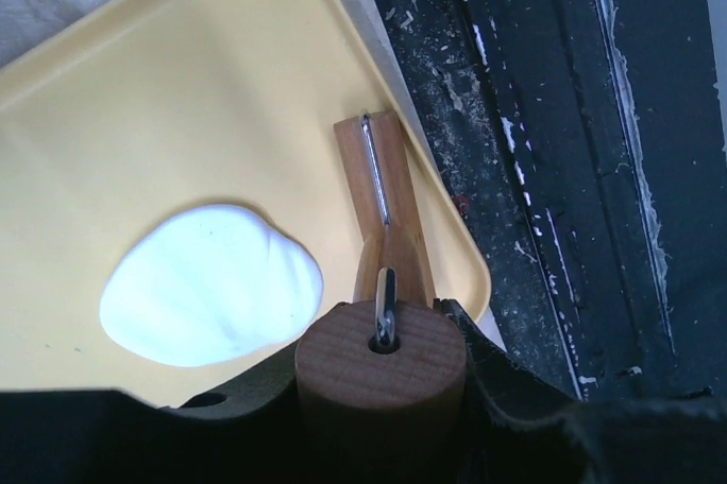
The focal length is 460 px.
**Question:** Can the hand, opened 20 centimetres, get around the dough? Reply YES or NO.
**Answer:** YES

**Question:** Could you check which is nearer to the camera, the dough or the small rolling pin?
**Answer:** the small rolling pin

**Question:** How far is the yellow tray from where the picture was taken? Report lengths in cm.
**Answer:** 21.4 centimetres

